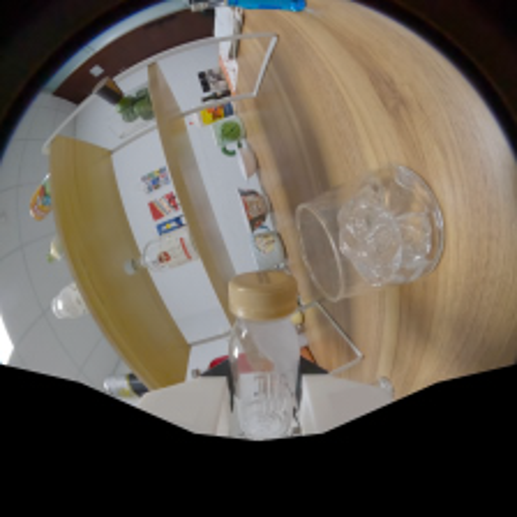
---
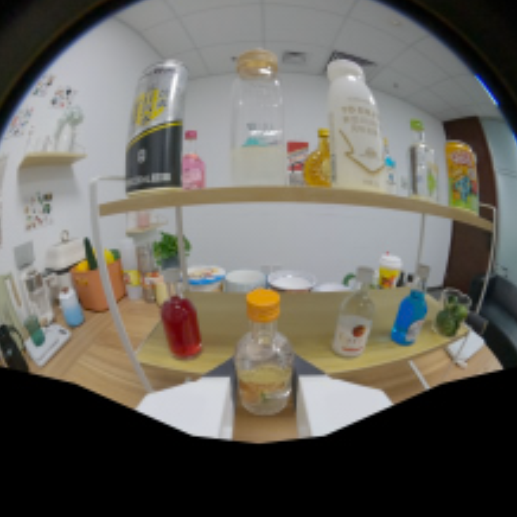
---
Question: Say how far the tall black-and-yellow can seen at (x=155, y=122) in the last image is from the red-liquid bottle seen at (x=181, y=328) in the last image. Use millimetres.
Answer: 192

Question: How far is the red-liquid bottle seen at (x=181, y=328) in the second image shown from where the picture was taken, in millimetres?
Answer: 186

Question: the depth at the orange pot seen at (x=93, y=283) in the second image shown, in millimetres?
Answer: 496

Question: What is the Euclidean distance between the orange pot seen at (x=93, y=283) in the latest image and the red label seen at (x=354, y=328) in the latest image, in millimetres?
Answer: 692

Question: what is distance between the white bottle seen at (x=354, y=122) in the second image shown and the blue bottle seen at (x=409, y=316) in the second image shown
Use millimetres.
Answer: 211

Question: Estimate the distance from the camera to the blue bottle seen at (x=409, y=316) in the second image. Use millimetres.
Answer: 185

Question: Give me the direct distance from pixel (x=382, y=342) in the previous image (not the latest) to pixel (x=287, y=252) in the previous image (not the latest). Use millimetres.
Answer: 430

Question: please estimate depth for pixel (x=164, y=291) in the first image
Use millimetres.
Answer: 2110

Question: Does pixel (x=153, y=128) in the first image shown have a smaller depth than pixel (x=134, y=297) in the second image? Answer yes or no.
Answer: Yes

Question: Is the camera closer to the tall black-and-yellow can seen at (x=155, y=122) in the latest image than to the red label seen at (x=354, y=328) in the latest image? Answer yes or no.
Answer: Yes

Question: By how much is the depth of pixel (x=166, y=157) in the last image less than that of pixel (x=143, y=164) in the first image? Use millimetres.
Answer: 1533

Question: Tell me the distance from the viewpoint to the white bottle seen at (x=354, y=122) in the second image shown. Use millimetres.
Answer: 131

